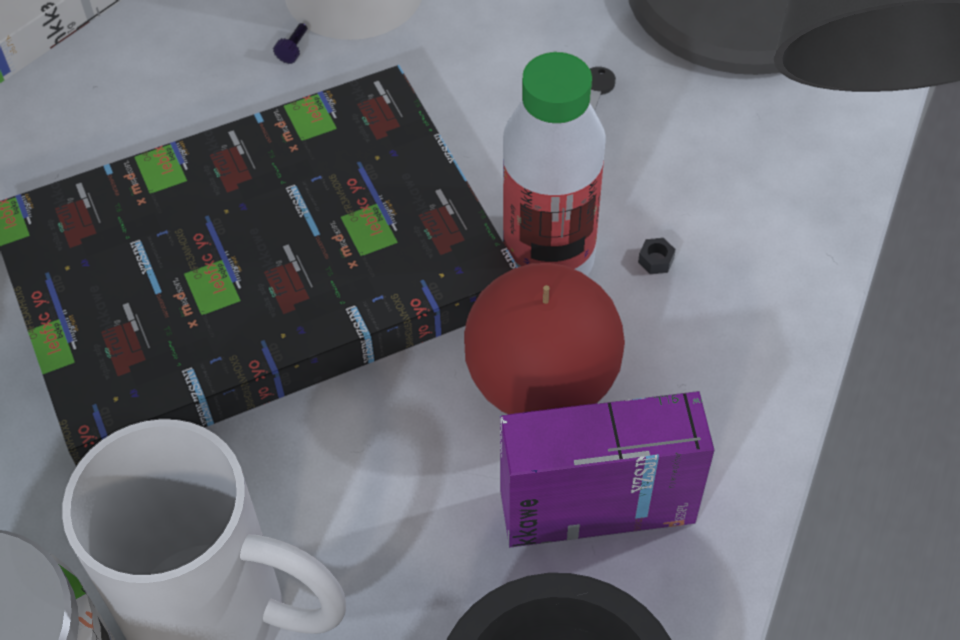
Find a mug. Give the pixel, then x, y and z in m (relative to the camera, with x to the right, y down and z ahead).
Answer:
(170,521), at (-0.131, 0.085, 0.608)

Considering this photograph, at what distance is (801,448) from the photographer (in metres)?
0.661

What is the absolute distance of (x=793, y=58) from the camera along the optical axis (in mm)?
525

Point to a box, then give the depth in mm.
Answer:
(603, 468), 583 mm

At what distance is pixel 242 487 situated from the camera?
0.530m

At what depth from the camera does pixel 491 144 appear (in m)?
0.765

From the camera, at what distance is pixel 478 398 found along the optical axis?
2.224 ft

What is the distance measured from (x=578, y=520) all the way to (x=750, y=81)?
11.59 inches

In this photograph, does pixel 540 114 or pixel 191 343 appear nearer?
pixel 540 114

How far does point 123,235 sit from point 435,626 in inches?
9.85

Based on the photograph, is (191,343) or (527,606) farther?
(191,343)

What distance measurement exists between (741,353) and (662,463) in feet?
0.405

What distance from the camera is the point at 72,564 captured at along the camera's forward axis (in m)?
0.633

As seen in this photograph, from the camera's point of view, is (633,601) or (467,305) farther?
(467,305)

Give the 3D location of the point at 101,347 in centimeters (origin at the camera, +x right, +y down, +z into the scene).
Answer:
(-17.7, 1.3, 66.9)

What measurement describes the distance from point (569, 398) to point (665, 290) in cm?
10.9

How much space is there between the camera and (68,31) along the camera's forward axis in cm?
80.9

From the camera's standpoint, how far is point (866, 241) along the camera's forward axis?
726 mm

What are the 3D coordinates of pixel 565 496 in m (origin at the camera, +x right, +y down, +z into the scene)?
(0.036, 0.074, 0.599)
